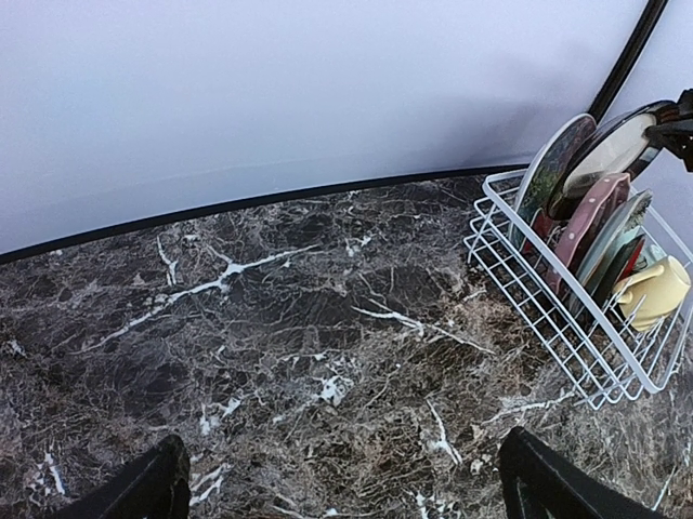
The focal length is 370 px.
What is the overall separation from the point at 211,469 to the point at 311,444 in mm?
87

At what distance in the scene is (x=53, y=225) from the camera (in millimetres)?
356

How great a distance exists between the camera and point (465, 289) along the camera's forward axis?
43.6 cm

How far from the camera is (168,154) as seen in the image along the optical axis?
0.372 meters

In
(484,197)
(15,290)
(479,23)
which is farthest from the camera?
(484,197)

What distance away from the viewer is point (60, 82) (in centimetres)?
24.8

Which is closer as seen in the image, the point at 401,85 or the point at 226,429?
the point at 226,429

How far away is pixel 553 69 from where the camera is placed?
0.520m

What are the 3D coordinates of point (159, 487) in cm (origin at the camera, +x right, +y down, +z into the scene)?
(-4.4, 5.7, 7.4)

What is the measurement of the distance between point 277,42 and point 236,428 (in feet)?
1.199

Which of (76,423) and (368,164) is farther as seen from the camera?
(368,164)

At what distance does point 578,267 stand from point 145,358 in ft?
1.509

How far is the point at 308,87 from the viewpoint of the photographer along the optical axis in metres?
0.386

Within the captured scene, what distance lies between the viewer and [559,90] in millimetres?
570

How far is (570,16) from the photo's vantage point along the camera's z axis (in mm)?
428

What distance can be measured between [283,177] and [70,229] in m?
0.285

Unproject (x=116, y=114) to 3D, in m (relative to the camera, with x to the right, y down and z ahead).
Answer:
(-0.220, -0.146, 0.305)

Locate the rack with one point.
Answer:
(541,314)
